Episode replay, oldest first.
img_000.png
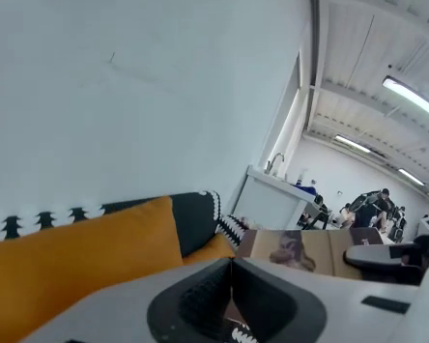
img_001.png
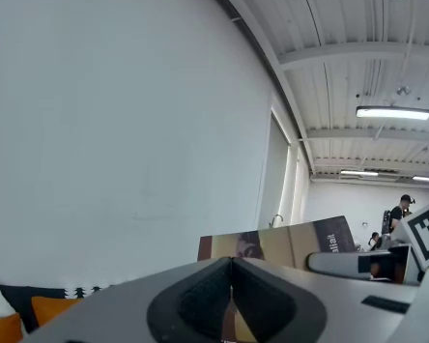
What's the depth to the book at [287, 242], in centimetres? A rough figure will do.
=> 17
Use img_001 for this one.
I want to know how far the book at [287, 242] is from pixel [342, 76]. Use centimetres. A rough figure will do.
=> 244
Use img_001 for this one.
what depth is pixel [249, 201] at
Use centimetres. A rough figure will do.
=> 125
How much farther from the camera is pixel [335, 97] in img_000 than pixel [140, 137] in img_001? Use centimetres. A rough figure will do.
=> 193
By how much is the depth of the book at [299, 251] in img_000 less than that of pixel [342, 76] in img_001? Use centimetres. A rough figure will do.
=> 120
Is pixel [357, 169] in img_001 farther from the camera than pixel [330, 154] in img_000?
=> no
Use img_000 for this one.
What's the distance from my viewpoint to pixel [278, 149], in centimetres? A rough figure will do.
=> 274
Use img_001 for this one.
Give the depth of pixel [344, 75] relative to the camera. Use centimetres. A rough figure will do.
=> 136
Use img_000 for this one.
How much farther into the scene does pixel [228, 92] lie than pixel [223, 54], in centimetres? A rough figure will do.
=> 10
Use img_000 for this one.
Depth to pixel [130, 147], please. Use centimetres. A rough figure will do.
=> 32
